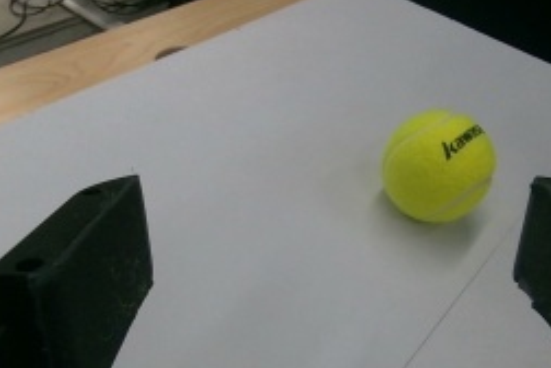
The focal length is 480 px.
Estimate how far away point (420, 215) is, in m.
0.28
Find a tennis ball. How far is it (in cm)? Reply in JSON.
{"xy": [440, 158], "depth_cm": 25.6}
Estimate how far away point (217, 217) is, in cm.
28.4
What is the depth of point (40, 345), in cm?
7.0
